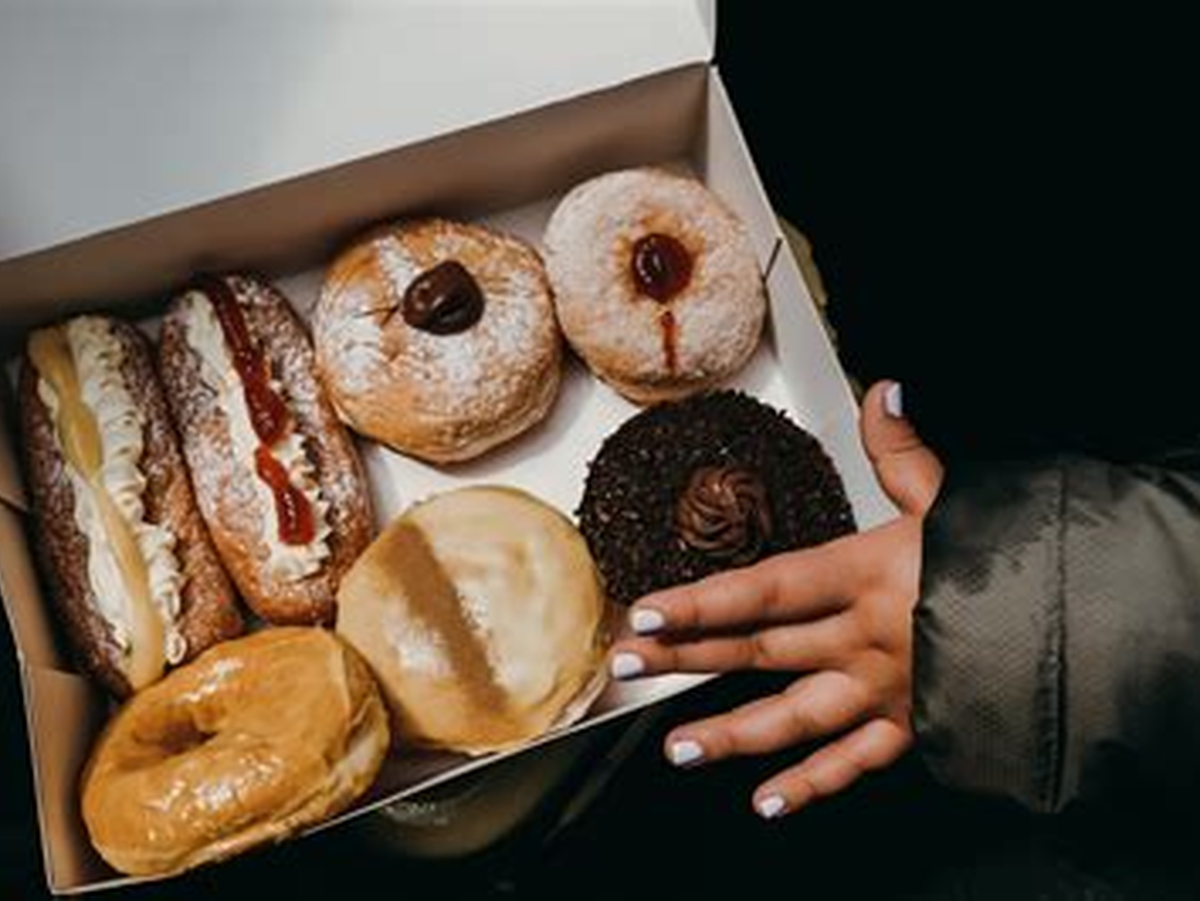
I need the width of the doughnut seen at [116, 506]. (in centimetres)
Best guess: 5.2 centimetres.
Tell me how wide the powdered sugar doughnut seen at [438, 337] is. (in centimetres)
8.6 centimetres or so.
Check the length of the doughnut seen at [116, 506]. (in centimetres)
I make the doughnut seen at [116, 506] about 12.0 centimetres.
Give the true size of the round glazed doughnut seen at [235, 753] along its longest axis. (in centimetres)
I'd say 9.7 centimetres.
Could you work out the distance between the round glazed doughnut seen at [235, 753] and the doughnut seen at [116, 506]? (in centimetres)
Around 9.8 centimetres.
